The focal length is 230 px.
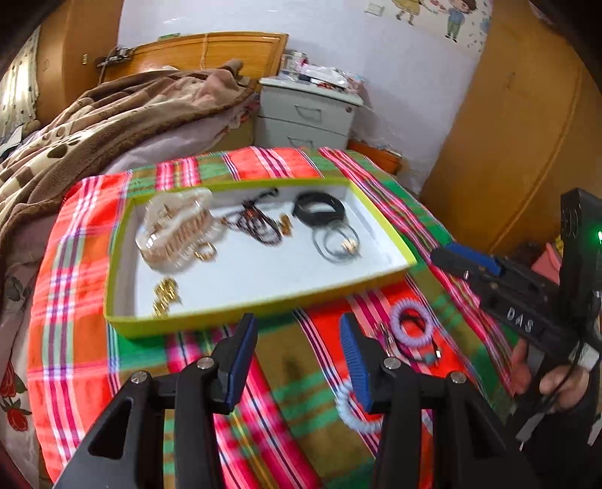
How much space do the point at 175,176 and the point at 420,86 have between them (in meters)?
1.37

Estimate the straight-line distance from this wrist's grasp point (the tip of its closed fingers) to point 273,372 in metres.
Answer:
0.06

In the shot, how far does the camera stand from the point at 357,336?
0.10 metres

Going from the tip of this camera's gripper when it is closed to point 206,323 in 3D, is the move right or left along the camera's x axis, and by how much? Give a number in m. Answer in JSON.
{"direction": "left", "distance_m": 0.066}

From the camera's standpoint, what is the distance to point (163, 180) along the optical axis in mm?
270

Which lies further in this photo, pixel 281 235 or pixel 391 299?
pixel 281 235

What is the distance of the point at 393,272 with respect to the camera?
0.669ft

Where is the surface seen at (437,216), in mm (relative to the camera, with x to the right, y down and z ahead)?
(787, -239, 1112)

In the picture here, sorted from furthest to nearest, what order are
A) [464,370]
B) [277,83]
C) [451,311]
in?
[277,83] → [451,311] → [464,370]

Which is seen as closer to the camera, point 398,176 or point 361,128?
point 361,128

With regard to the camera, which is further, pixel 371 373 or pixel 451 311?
pixel 451 311

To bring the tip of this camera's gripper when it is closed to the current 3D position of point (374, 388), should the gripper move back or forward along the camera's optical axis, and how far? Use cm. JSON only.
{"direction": "back", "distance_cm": 6.3}

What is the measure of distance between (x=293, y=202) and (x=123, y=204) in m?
0.22

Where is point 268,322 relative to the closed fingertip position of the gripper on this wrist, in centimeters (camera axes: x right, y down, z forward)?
(-2.3, 1.6, 4.7)

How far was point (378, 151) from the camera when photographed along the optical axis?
105.3cm

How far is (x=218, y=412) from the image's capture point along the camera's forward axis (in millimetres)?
63

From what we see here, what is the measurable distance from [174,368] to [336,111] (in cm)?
92.2

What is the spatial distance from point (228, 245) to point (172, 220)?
6.1 centimetres

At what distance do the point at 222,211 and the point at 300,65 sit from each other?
0.85m

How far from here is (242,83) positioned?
2.350 feet

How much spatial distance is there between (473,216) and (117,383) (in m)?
1.16

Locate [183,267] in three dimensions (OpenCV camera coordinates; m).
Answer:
(-0.104, 0.008, 0.193)

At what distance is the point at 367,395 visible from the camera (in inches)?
2.61

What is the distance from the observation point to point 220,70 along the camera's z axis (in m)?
0.64

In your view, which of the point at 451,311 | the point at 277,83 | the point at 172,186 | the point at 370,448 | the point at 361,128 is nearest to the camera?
the point at 370,448

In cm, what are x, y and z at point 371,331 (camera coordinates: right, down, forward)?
(6.6, 6.5, 19.2)

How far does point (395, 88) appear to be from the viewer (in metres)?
0.95
